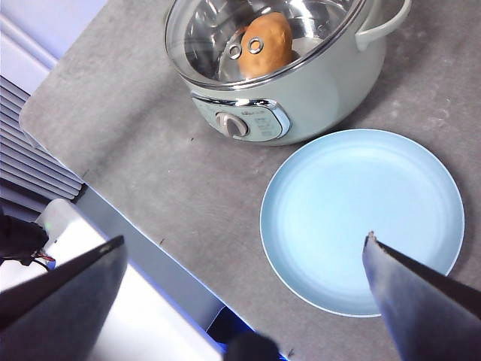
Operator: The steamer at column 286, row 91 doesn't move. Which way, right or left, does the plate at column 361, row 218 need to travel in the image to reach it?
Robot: Left
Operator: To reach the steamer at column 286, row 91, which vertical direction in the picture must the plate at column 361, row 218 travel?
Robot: Up
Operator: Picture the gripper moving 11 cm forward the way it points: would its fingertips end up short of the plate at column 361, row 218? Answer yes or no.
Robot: Yes
